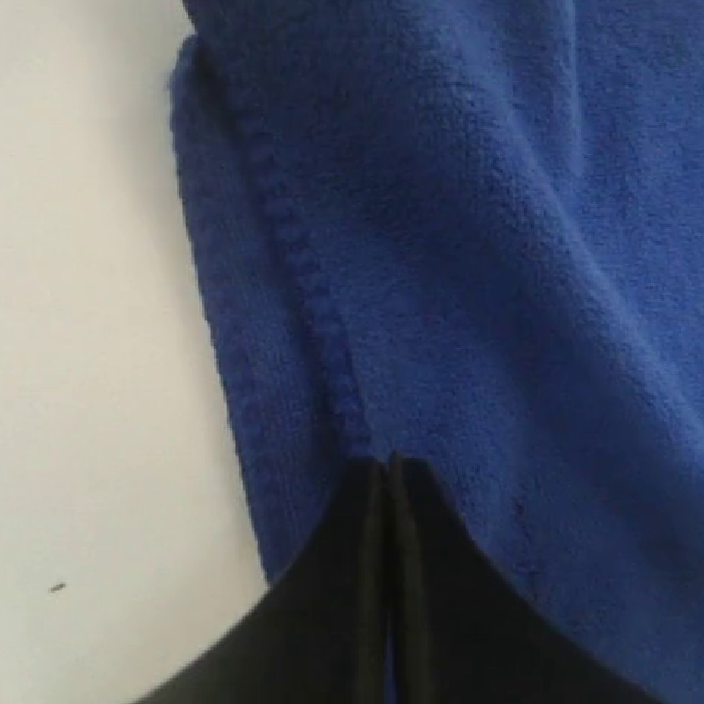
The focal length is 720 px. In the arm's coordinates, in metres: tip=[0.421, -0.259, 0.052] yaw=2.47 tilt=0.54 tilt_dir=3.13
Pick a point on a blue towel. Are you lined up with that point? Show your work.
Blue towel: pixel (519, 242)
Going straight down, the gripper lands at: (371, 503)
Offset right in the picture ≈ 0.022 m
Offset up in the picture ≈ 0.044 m
Picture right, in the arm's axes = (cos(yaw), sin(yaw)) = (cos(2.47), sin(2.47)) = (-0.783, 0.622)
Picture up, in the arm's axes = (-sin(yaw), cos(yaw)) = (-0.622, -0.783)
Move = offset right × picture right + offset up × picture up = 0.022 × (-0.783, 0.622) + 0.044 × (-0.622, -0.783) = (-0.045, -0.021) m
New position = tip + move = (0.421, -0.259) + (-0.045, -0.021) = (0.376, -0.280) m
Length of the move = √((-0.045)² + (-0.021)²) = 0.050 m
Lined up (within 0.02 m)? 0.050 ≥ 0.02, so no
